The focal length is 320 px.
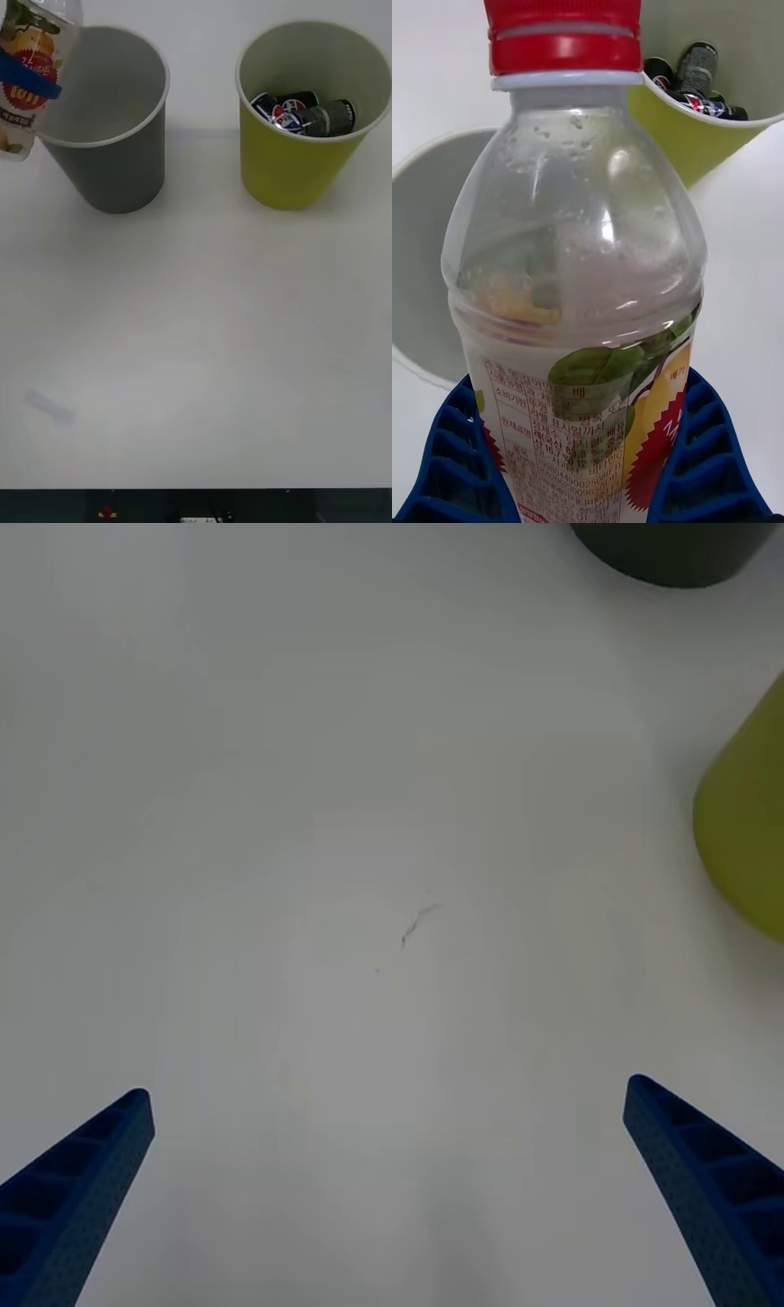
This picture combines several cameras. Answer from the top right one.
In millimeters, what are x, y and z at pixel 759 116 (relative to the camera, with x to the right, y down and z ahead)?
(201, -170, 369)

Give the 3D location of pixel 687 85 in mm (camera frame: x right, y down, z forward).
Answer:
(116, -206, 369)

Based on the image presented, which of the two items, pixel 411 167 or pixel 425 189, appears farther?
pixel 425 189

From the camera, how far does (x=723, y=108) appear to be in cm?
36.3

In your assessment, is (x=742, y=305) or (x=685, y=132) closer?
(x=685, y=132)

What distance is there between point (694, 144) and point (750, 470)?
0.44m

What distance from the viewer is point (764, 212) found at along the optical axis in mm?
521

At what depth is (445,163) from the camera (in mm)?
275

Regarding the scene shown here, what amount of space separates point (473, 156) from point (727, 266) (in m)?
0.39

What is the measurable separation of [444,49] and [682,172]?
420 millimetres

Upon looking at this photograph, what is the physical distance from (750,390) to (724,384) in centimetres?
4.0

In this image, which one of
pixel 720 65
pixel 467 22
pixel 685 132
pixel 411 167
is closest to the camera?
pixel 411 167

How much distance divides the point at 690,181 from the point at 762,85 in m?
0.13

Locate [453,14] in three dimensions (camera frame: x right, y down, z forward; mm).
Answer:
(-214, -401, 512)

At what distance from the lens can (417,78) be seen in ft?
1.57

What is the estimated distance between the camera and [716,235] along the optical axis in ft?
1.65

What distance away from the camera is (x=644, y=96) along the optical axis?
299 mm

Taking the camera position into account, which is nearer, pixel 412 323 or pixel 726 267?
pixel 412 323

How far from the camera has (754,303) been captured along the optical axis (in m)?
0.49

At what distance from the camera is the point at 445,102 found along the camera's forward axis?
47.7 centimetres

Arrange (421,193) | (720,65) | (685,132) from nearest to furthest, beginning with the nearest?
(421,193) < (685,132) < (720,65)

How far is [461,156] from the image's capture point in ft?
0.91

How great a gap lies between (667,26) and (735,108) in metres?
0.13
